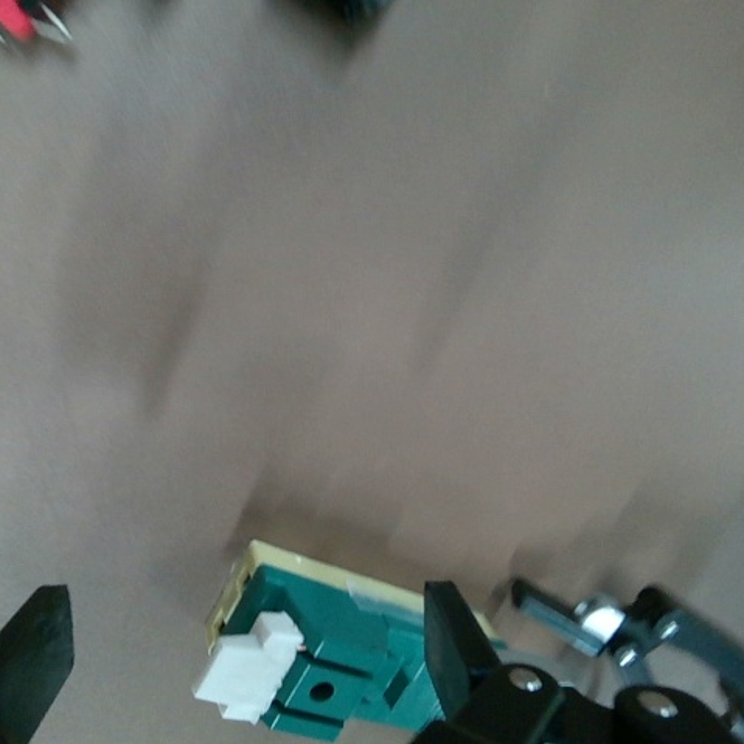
Query: Give the depth of the white lever relative to the camera. In inches, please. Roughly is fine.
Result: roughly 7 inches
